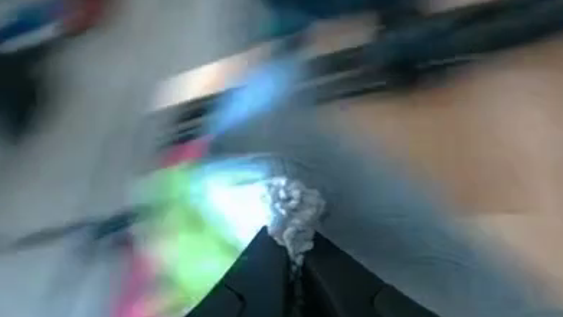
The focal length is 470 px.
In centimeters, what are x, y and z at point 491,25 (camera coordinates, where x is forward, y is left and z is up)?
(53.8, -23.4, 14.9)

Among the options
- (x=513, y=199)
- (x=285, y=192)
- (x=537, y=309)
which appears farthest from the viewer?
(x=513, y=199)

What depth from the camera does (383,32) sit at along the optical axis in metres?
0.577

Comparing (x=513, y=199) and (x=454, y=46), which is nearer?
(x=513, y=199)

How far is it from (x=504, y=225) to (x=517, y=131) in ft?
0.338

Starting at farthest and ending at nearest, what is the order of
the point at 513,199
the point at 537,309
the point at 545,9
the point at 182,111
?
the point at 182,111, the point at 545,9, the point at 513,199, the point at 537,309

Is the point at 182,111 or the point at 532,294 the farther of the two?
the point at 182,111

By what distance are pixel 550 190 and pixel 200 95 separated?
0.482 meters

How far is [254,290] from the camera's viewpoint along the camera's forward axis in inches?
2.80

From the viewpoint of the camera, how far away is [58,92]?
9.902 feet

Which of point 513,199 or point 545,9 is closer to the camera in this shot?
point 513,199

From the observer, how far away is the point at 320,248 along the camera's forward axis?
9.1 cm

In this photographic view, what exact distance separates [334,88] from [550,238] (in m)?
0.298

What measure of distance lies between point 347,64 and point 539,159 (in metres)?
0.249

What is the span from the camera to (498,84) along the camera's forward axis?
504 mm

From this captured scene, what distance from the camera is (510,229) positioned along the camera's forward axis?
40.6 cm

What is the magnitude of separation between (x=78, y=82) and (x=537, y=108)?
9.833ft

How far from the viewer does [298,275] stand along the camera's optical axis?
0.088m

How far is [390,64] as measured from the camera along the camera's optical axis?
0.561 meters

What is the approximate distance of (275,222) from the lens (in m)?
0.101

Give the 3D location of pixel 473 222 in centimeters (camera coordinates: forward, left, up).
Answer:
(42.4, -16.9, -5.7)

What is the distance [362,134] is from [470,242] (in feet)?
0.599

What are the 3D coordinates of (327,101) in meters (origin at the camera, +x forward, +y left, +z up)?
(0.612, -0.058, 0.073)
